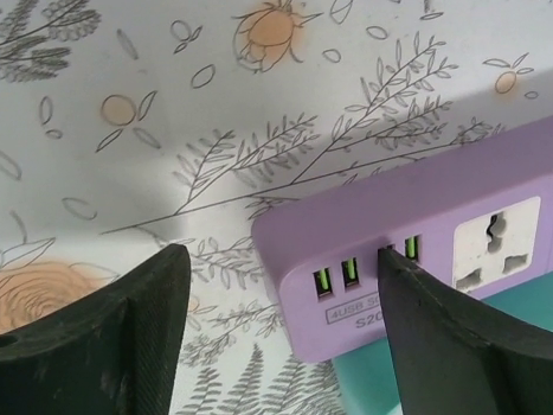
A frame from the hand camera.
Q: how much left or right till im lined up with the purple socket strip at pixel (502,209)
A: 0.073 m right
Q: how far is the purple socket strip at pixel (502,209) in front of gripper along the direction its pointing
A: 0.015 m
